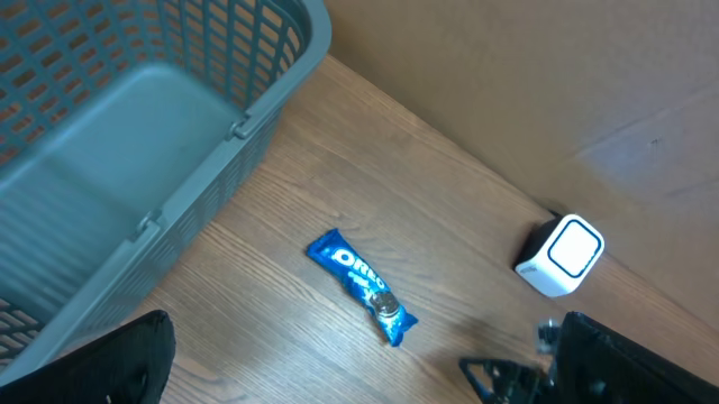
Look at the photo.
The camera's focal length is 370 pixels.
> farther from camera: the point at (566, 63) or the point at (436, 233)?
The point at (436, 233).
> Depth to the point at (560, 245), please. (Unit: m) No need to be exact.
Roughly 0.61 m.
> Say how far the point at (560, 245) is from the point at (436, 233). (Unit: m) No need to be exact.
Roughly 0.21 m.
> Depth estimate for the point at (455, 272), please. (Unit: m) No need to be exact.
Roughly 0.62 m.
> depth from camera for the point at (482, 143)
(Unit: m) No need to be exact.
Roughly 0.68 m.
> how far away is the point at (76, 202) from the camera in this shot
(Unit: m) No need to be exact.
Roughly 0.48 m.
